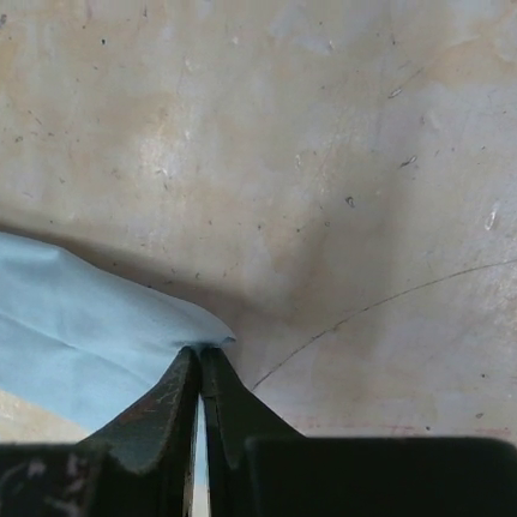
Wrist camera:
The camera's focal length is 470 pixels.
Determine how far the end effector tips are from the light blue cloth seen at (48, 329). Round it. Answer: 7cm
